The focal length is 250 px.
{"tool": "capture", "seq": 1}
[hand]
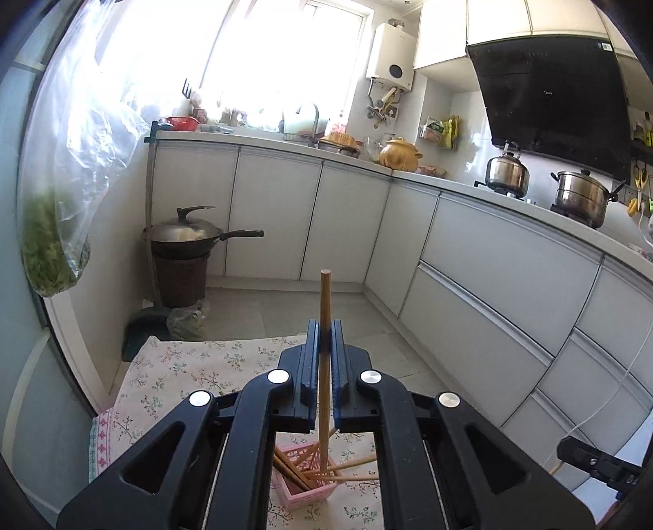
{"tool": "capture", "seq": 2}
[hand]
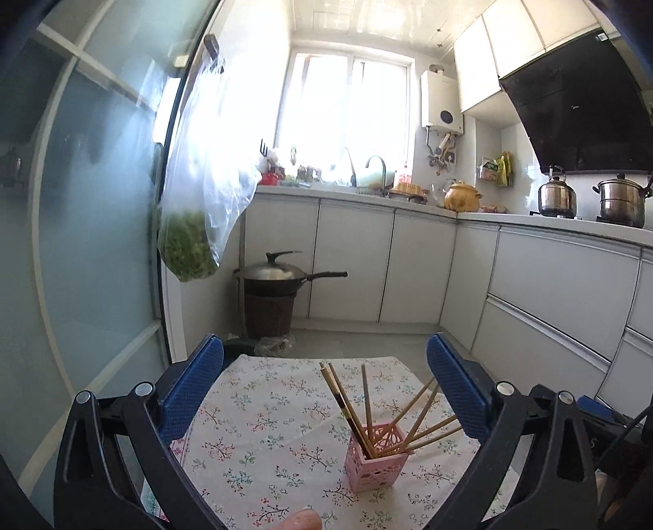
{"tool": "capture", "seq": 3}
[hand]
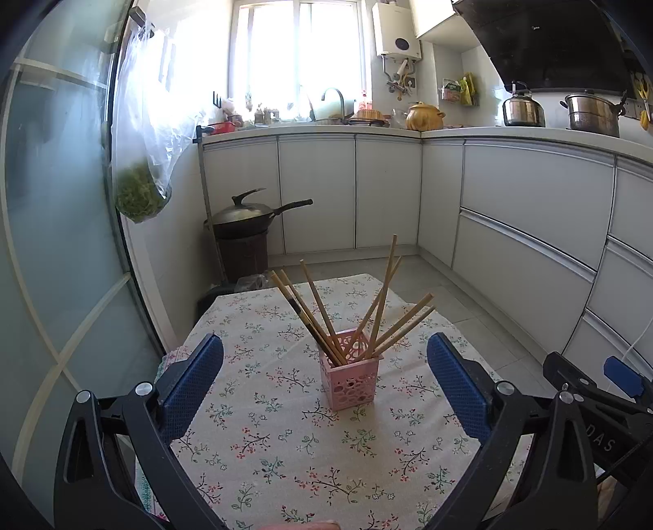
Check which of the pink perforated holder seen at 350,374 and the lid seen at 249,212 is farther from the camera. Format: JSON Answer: {"value": "lid"}
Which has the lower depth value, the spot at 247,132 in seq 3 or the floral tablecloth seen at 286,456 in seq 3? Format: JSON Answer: {"value": "floral tablecloth seen at 286,456 in seq 3"}
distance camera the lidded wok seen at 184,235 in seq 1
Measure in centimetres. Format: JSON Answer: {"value_cm": 79.4}
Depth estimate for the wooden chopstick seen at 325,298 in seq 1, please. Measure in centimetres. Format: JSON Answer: {"value_cm": 12.3}
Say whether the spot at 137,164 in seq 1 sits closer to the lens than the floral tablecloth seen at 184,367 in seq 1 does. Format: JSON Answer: {"value": false}
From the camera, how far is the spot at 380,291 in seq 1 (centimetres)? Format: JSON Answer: {"value_cm": 135.3}
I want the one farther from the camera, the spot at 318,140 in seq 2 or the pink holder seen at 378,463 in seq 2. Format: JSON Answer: {"value": "spot at 318,140 in seq 2"}
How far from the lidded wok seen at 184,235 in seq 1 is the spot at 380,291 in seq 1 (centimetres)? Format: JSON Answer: {"value_cm": 101.3}
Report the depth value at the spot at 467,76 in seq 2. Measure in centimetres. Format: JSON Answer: {"value_cm": 122.8}
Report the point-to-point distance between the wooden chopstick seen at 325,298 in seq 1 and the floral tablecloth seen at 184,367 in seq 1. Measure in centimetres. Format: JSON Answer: {"value_cm": 46.9}
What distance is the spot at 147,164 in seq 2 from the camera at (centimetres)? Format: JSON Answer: {"value_cm": 31.0}
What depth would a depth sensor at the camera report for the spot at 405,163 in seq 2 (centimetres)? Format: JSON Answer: {"value_cm": 180.6}
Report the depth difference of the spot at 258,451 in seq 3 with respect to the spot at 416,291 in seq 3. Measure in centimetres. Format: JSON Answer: {"value_cm": -89.8}
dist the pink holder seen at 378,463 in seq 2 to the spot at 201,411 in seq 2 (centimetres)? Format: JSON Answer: {"value_cm": 35.2}
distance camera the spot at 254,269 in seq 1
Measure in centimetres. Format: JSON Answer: {"value_cm": 125.8}
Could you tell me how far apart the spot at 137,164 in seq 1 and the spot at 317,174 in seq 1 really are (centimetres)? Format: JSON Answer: {"value_cm": 81.6}
